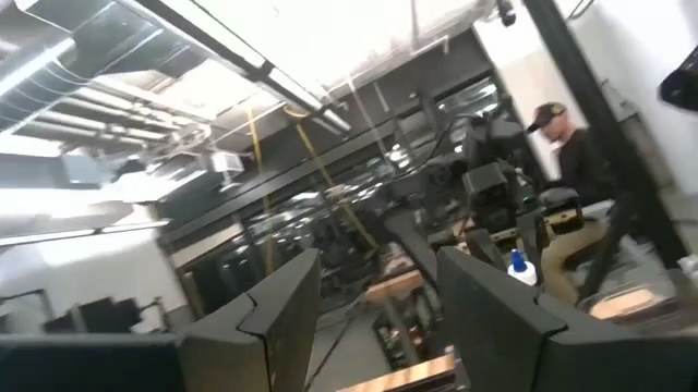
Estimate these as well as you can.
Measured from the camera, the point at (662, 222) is 0.58 m away.
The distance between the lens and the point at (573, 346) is 0.05 m.
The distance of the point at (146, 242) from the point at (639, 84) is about 6.32 m.
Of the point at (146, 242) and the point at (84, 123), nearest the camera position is the point at (84, 123).
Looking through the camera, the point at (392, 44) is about 4.05 m away.
